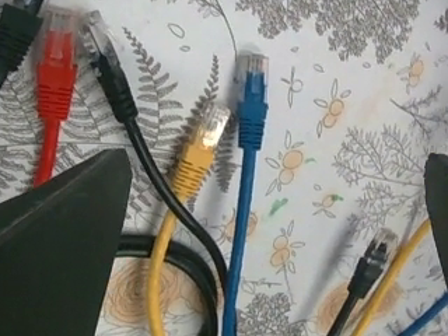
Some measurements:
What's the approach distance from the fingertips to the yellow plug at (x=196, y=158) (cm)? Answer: 5.6 cm
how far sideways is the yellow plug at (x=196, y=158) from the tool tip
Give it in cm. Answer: left 3.6 cm
